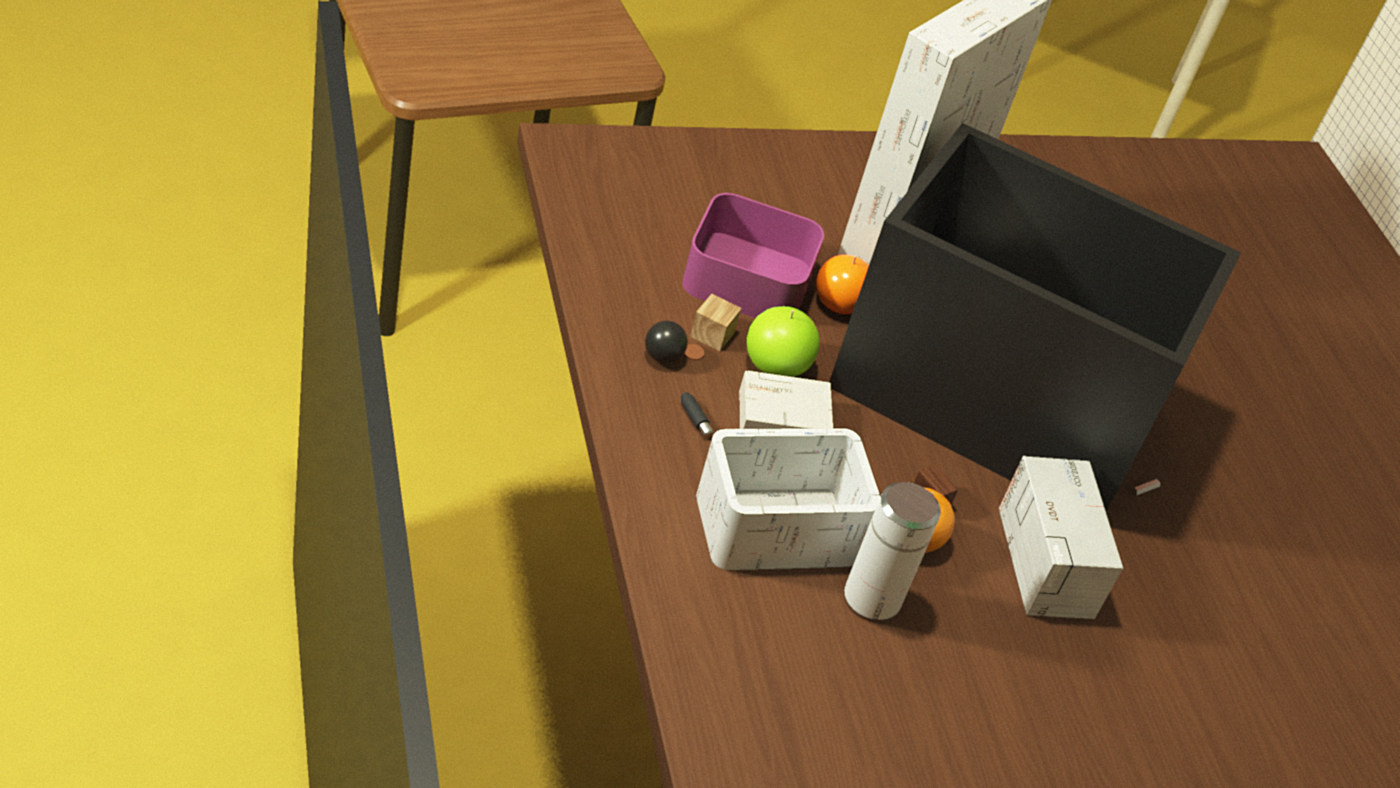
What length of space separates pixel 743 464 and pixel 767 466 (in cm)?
2.4

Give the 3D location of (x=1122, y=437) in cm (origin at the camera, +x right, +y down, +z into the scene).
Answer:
(39.3, 4.0, 164.4)

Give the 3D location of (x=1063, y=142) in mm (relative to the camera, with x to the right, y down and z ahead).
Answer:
(448, -310, 2176)

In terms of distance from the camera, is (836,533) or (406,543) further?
(836,533)

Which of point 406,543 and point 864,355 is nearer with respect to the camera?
point 406,543

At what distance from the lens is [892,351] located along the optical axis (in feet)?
5.633

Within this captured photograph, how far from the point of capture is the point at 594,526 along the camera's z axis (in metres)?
2.634

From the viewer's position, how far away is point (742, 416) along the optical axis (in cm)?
171.3

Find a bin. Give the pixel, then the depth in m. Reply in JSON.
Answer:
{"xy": [752, 255], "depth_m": 1.904}

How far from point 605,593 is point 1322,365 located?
106.4 centimetres

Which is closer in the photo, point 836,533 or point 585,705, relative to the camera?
point 836,533

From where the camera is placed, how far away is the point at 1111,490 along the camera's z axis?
1.686 meters

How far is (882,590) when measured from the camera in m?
1.547

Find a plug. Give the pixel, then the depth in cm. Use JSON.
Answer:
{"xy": [696, 414], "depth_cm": 170.3}

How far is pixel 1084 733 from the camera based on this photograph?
1.536m

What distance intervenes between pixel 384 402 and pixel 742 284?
483 millimetres

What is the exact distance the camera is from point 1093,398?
1634mm

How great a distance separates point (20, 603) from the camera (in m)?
2.349

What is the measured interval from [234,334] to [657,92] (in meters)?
0.765
